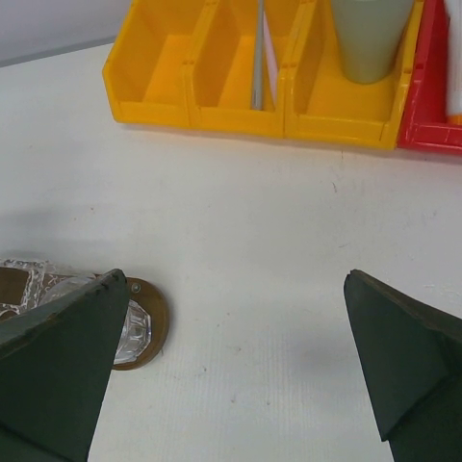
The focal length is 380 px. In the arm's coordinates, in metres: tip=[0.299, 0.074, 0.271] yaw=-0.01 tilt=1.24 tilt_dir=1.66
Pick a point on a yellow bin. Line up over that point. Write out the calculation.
Yellow bin: pixel (201, 77)
Spot straight below the gripper: (308, 333)
Gap right in the image: about -0.102 m
Gap up in the image: about 0.295 m
Image right, in the arm's axes = (cos(yaw), sin(yaw)) = (cos(-0.01), sin(-0.01)) = (1.000, -0.010)
Image up, in the arm's axes = (-sin(yaw), cos(yaw)) = (0.010, 1.000)
Move = gap right * image right + gap up * image up = -0.102 * (1.000, -0.010) + 0.295 * (0.010, 1.000) = (-0.099, 0.296) m
Goal = tip + move = (0.299, 0.074) + (-0.099, 0.296) = (0.200, 0.370) m
Length of the move = sqrt((-0.099)^2 + 0.296^2) = 0.312 m
Already lined up (within 0.02 m)? 0.312 >= 0.02, so no
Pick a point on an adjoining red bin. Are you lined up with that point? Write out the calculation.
Adjoining red bin: pixel (425, 130)
Spot straight below the gripper: (308, 333)
Gap right in the image: about 0.131 m
Gap up in the image: about 0.186 m
Image right, in the arm's axes = (cos(yaw), sin(yaw)) = (cos(-0.01), sin(-0.01)) = (1.000, -0.010)
Image up, in the arm's axes = (-sin(yaw), cos(yaw)) = (0.010, 1.000)
Move = gap right * image right + gap up * image up = 0.131 * (1.000, -0.010) + 0.186 * (0.010, 1.000) = (0.133, 0.185) m
Goal = tip + move = (0.299, 0.074) + (0.133, 0.185) = (0.432, 0.259) m
Length of the move = sqrt(0.133^2 + 0.185^2) = 0.228 m
Lined up (within 0.02 m)? 0.228 >= 0.02, so no
